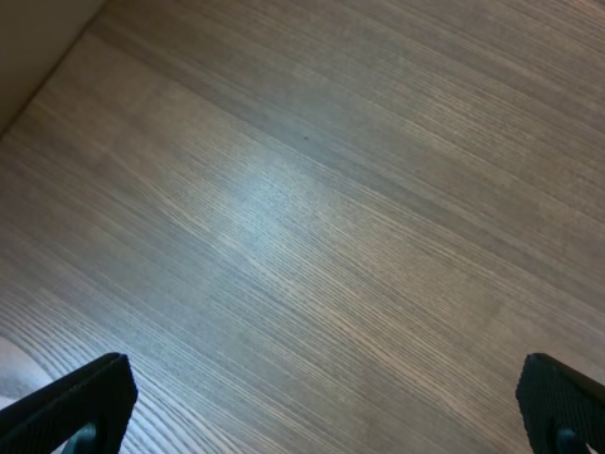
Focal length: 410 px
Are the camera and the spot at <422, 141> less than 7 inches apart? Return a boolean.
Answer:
False
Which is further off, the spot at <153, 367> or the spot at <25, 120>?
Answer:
The spot at <25, 120>
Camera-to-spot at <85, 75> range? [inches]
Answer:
Roughly 16.3 inches
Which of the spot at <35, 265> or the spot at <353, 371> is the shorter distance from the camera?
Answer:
The spot at <353, 371>
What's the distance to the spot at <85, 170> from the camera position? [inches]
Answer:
Roughly 15.6 inches
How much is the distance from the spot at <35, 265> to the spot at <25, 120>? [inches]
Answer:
Roughly 5.6 inches
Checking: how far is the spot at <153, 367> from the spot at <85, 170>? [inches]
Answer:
Roughly 7.6 inches
